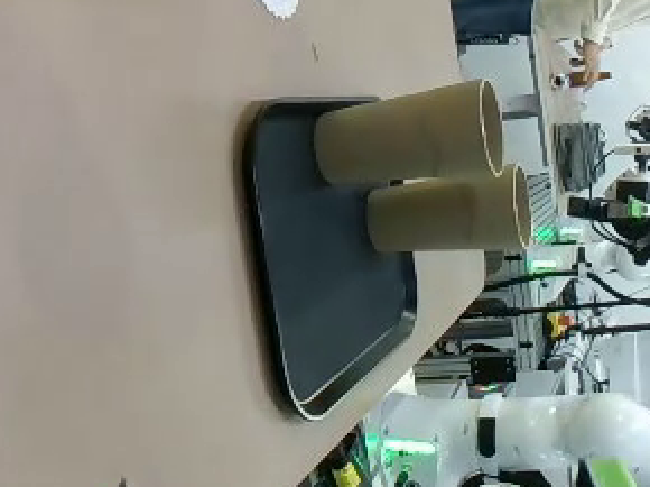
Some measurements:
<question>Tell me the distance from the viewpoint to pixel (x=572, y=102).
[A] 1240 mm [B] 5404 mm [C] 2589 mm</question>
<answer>C</answer>
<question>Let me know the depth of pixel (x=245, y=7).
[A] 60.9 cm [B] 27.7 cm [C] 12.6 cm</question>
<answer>A</answer>
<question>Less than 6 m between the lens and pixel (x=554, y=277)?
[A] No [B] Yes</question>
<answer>B</answer>
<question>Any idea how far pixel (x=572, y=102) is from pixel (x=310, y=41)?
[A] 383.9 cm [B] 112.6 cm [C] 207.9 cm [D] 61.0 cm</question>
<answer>C</answer>
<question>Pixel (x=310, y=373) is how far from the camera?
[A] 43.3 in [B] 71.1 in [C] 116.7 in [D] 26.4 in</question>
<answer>D</answer>
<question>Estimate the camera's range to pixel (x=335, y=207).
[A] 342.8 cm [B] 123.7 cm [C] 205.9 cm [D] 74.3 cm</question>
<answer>D</answer>
